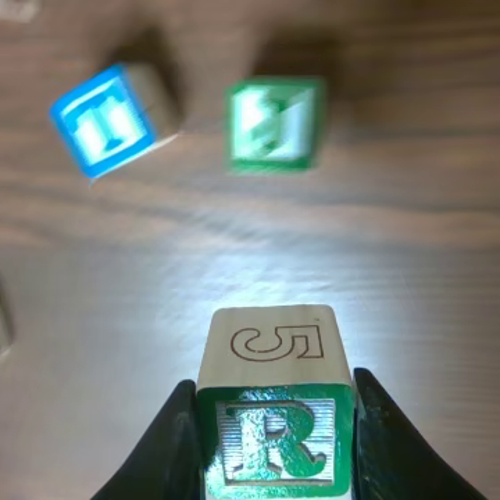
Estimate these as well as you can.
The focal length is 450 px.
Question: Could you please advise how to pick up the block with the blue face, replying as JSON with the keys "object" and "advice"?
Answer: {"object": "block with the blue face", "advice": "Turn the gripper to line up with the block's tilted sides, then grip two opposite faces gently but firmly."}

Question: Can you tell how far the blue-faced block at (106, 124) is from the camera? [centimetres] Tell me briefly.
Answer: 16.2 cm or so.

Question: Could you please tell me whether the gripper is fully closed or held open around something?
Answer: Held open around a block

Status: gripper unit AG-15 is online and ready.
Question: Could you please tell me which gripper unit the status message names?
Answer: AG-15

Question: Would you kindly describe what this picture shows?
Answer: Dark gripper fingers hold a lettered toy block above a brown wood-grain surface, where other blocks with coloured faces are lying.

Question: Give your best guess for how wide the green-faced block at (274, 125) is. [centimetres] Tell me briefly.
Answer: Approximately 3.3 cm.

